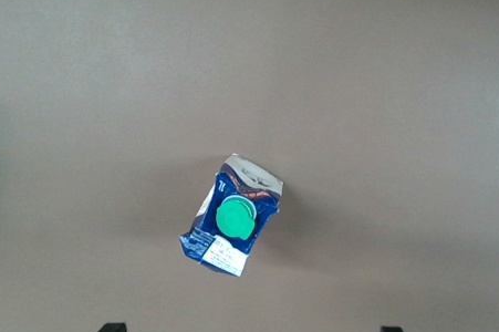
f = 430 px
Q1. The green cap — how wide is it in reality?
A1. 0.033 m

